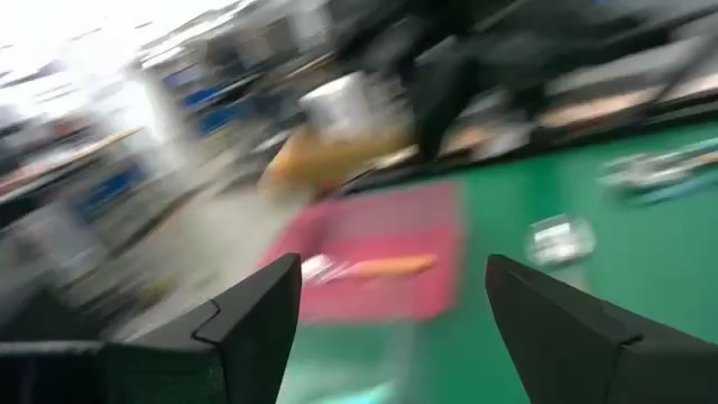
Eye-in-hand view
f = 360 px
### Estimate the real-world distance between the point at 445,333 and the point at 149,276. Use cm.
309.7 centimetres

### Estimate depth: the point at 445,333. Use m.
0.356 metres

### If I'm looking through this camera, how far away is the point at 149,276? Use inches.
112.6 inches

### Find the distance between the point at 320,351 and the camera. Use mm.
398 millimetres

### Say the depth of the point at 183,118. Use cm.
435.3 centimetres

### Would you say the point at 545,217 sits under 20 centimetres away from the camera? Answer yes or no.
No

